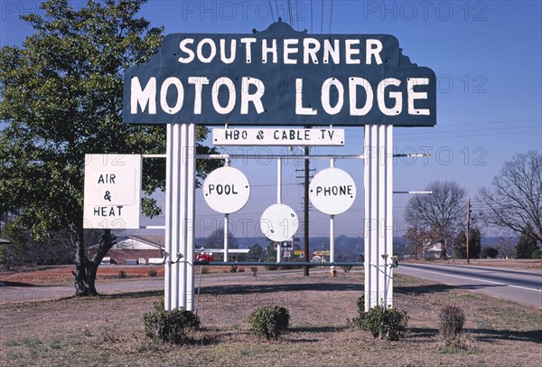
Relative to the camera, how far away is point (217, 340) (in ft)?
37.9

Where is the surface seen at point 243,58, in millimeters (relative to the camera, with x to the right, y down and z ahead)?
(-491, -2231, 11984)

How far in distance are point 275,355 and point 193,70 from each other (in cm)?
519

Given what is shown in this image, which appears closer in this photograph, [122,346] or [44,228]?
[122,346]

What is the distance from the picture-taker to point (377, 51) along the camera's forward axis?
11969 millimetres

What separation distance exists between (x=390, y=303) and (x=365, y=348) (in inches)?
52.7

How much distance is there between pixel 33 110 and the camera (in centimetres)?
2208

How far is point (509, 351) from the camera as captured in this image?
10891 mm

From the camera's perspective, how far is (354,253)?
13570mm

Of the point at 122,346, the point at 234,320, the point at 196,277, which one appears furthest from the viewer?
the point at 196,277

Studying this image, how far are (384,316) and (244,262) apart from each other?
8.31ft

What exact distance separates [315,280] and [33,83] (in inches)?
733

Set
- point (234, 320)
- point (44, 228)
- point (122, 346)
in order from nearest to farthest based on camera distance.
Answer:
point (122, 346) < point (234, 320) < point (44, 228)

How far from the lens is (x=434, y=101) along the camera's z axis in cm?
1191

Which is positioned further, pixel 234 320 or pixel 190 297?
pixel 234 320

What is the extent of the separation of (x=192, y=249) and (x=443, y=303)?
41.9 ft

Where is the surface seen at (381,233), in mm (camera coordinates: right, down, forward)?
(1931, 875, 11727)

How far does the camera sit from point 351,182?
38.3 feet

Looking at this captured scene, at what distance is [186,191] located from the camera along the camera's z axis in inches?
463

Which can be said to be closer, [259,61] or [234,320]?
[259,61]

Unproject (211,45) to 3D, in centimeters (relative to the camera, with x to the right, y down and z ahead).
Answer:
(-106, -247, 1204)

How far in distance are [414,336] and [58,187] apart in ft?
45.8

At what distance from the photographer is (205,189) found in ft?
38.4
